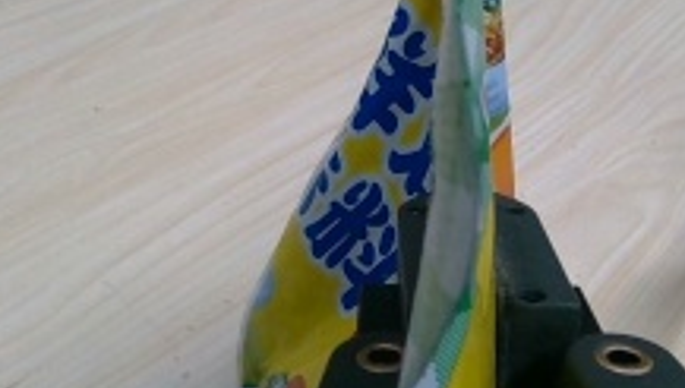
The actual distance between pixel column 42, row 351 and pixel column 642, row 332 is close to 22.2 cm.
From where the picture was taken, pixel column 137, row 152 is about 32.2 cm away.
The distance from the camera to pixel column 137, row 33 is 39.4 cm.
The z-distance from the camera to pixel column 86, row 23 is 39.9 cm.
